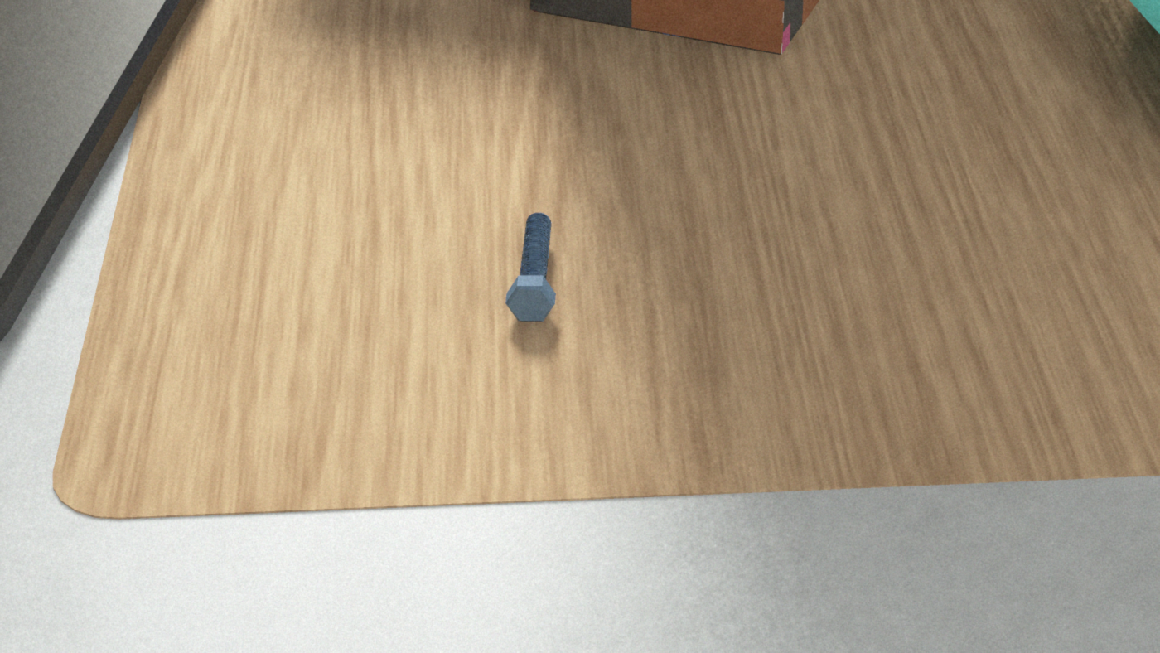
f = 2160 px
Looking through the camera, the bolt seen at (531, 279) is about 0.391 meters away.
From the viewpoint of this photo, the point at (17, 108) is 0.441 meters away.
The point at (124, 10) appears at a camera distance of 0.476 meters.
The point at (607, 368) is at a depth of 0.382 meters.
Measured from the camera, the farther of the point at (732, 29) and the point at (577, 327) is the point at (732, 29).
In camera coordinates, the point at (31, 208) has a depth of 0.409 meters.
From the viewpoint of this photo, the point at (771, 0) is 0.469 meters away.
